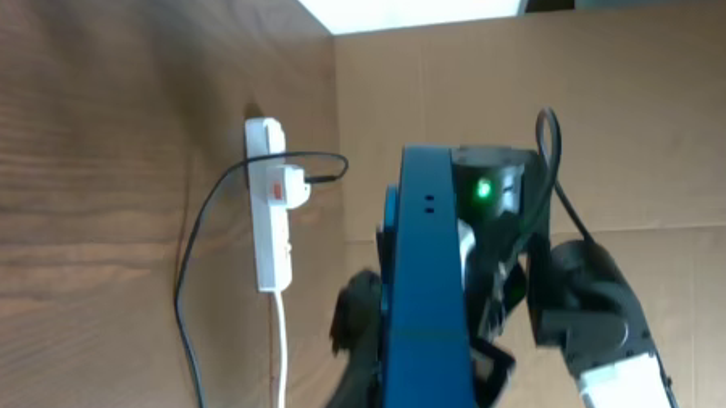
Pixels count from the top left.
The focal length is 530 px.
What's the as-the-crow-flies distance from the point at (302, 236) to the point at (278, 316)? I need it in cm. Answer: About 16 cm, straight-line.
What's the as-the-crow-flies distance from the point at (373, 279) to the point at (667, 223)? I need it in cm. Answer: About 80 cm, straight-line.
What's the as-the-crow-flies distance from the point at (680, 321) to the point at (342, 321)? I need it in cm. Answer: About 85 cm, straight-line.
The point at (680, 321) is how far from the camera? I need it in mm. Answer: 893 mm from the camera.
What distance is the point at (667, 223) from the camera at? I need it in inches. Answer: 35 in from the camera.
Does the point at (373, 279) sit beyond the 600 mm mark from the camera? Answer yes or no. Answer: No.
